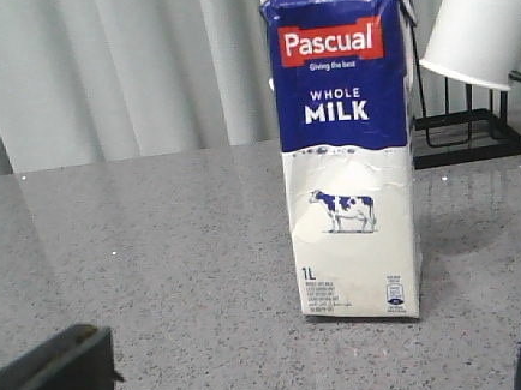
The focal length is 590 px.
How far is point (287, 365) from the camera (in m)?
0.345
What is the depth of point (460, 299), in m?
0.378
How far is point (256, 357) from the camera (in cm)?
35.7
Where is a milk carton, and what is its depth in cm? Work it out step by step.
Position in the image: (337, 18)
Opposite edges: (281, 142), (409, 139)
Span in pixels = sqrt((409 - 281)^2 + (142 - 139)^2) = 128 px
True span: about 7.1 cm
Distance = focal length * true span / span in pixels = 590 * 7.1 / 128 = 32.7 cm
